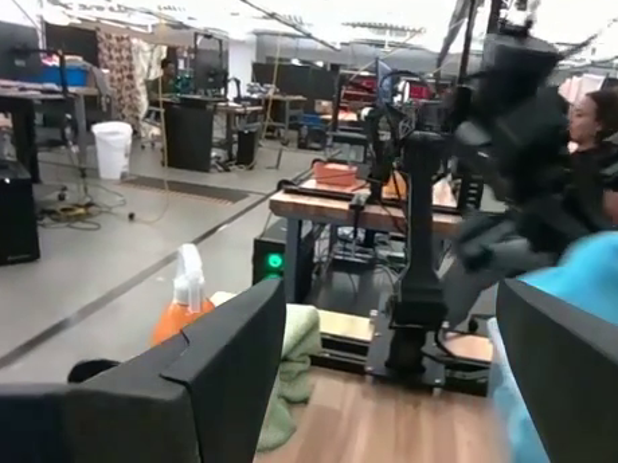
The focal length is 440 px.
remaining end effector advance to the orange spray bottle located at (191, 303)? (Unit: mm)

316

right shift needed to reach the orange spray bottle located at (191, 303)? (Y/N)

N.

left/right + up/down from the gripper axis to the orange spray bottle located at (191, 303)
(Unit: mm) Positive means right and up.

-192, -186

